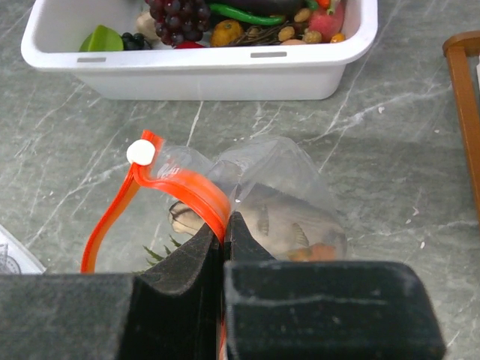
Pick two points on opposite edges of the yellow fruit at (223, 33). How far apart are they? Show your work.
Physical size ≈ 4.8 cm
Opposite edges: (210, 42), (239, 23)
Apparent size = sqrt((239 - 210)^2 + (42 - 23)^2) = 35 px
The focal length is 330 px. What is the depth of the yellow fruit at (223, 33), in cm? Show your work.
Depth = focal length * physical size / apparent size = 330 * 4.8 / 35 = 45.3 cm
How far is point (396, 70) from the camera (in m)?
0.465
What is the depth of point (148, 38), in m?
0.533
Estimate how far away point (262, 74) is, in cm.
39.3
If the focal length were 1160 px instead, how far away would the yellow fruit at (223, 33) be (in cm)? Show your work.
Depth = focal length * physical size / apparent size = 1160 * 4.8 / 35 = 159.1 cm
